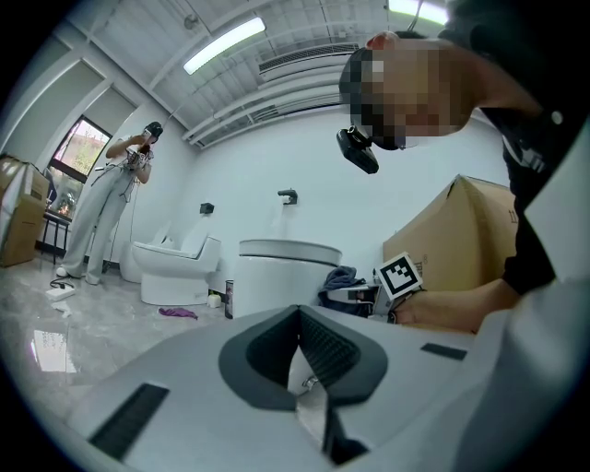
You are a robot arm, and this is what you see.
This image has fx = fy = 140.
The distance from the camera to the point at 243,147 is 1.770 m.
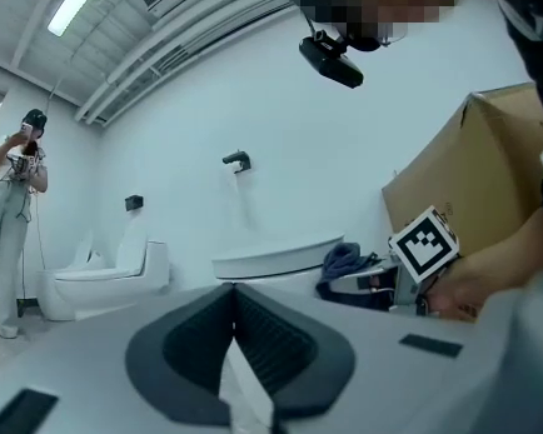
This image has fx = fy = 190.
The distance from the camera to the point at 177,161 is 1.420 m.
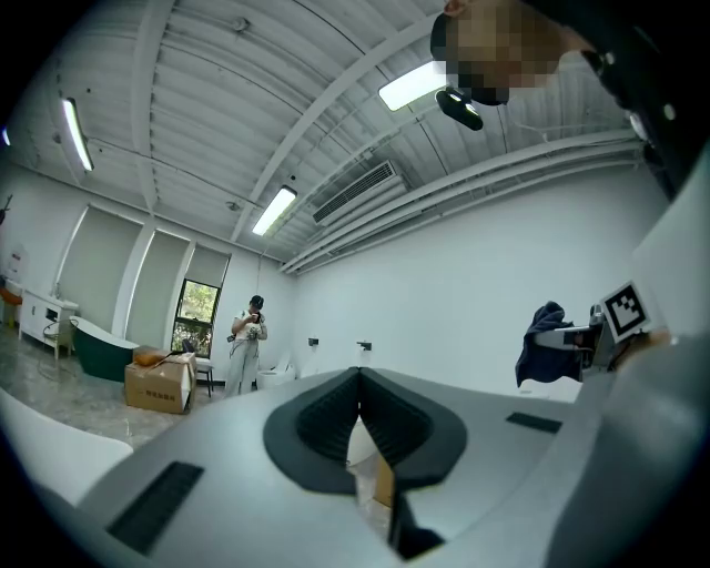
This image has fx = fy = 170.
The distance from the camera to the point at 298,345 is 3.049 m.
